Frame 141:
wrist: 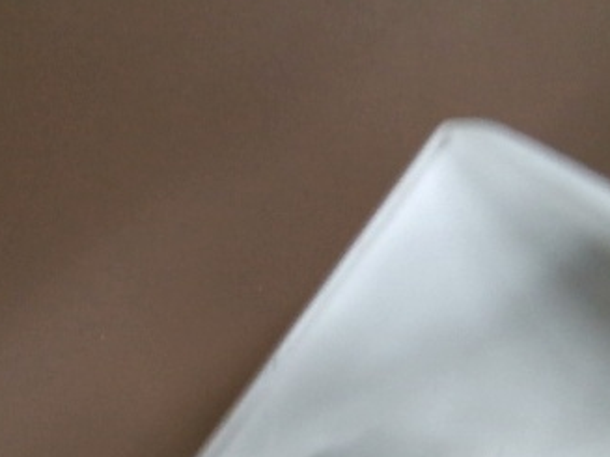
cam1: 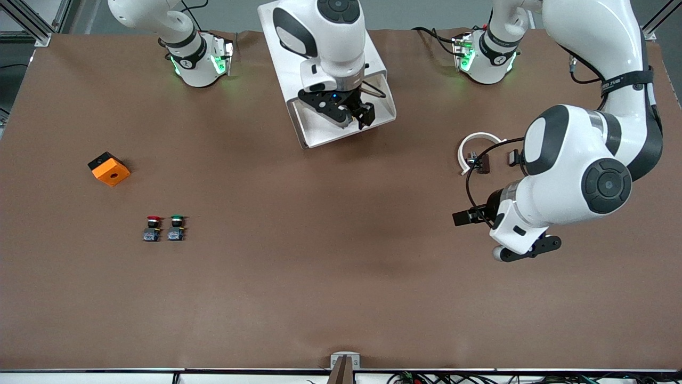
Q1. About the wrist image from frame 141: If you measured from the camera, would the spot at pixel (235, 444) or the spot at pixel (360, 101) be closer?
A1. The spot at pixel (235, 444) is closest.

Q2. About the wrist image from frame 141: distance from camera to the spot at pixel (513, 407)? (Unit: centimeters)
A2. The spot at pixel (513, 407) sits about 22.0 centimeters away.

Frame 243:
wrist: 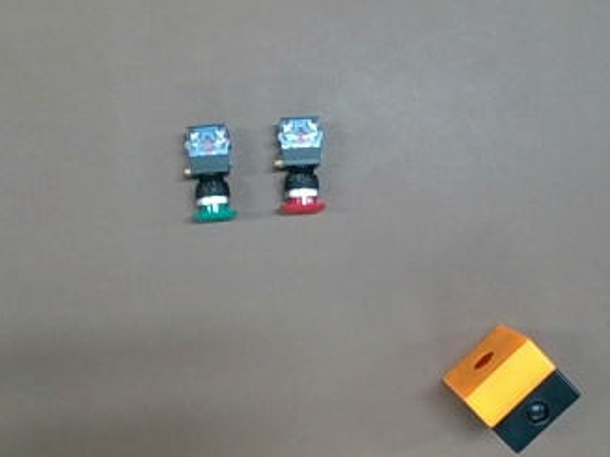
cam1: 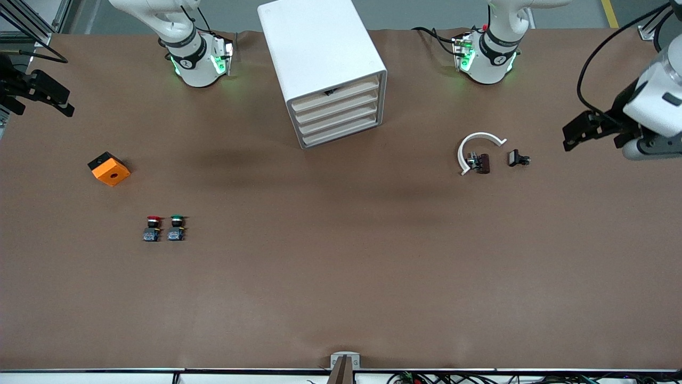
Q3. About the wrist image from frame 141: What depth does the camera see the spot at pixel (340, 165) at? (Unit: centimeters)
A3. Depth: 41.5 centimeters.

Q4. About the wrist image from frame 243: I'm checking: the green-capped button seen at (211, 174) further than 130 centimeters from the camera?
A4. no

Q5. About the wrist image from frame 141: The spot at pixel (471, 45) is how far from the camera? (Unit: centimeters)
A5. It's 41.2 centimeters away.

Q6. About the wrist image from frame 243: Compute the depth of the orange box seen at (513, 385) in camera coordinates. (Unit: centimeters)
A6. It's roughly 57.2 centimeters from the lens.

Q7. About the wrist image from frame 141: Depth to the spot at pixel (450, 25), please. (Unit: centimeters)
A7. Somewhere near 41.1 centimeters.

